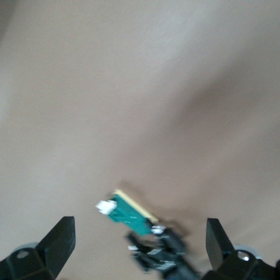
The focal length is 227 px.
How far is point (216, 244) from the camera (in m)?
0.12
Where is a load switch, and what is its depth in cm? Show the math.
Location: (125, 211)
Endpoints: (108, 199), (151, 233)
Size in the image = √((151 − 108)² + (233 − 199)²) = 55 px
Real size ≈ 12.1 cm
Depth = focal length × real size / size in the image = 227 × 12.1 / 55 = 49.9 cm
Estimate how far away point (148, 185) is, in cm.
49.7
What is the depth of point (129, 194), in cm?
51.3
